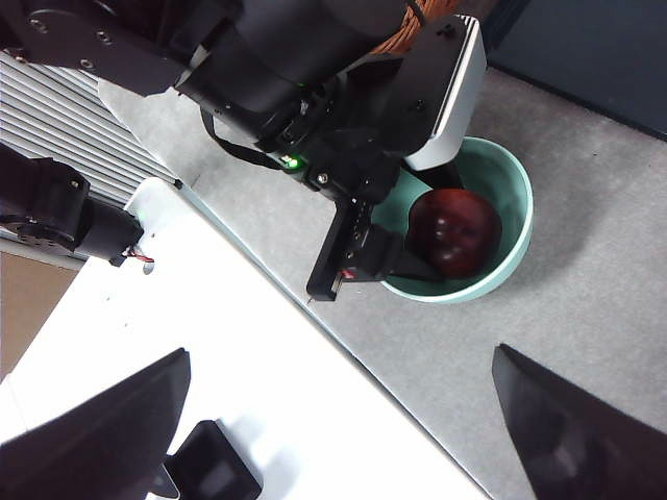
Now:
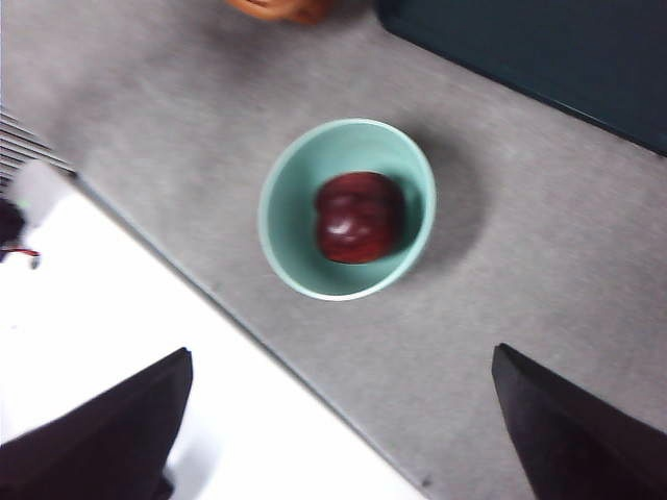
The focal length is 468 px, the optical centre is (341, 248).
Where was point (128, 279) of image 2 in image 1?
[231, 288]
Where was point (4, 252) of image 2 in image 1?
[124, 257]
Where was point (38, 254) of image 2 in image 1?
[152, 261]
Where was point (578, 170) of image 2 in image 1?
out of view
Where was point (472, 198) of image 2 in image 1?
[573, 226]
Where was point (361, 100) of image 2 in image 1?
hidden
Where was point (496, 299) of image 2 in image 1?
[597, 328]
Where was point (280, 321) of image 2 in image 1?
[371, 336]
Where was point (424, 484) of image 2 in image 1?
out of view
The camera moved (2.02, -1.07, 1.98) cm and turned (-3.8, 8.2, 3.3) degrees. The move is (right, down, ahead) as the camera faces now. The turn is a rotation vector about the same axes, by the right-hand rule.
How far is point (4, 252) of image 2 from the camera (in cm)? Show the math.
Same point in image 1: (124, 257)
Lens distortion: small
Corrected for the turn = (124, 257) rotated by (3.8, -8.2, -3.3) degrees = (36, 241)
Shift in x = 36 - 4 = 32 px
Pixels from centre = 36 - 341 = -305 px
Depth = (focal length × move right - pixels from centre × move ahead) / shift = (468 × 2.02 - (-305) × 1.98) / 32 = (945.36 - (-603.9)) / 32 = 1549.26 / 32 = 48.4 cm
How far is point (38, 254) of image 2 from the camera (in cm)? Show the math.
Same point in image 1: (152, 261)
Lens distortion: small
Corrected for the turn = (152, 261) rotated by (3.8, -8.2, -3.3) degrees = (69, 243)
Shift in x = 69 - 38 = 31 px
Pixels from centre = 69 - 341 = -272 px
Depth = (focal length × move right - pixels from centre × move ahead) / shift = (468 × 2.02 - (-272) × 1.98) / 31 = (945.36 - (-538.56)) / 31 = 1483.92 / 31 = 47.9 cm
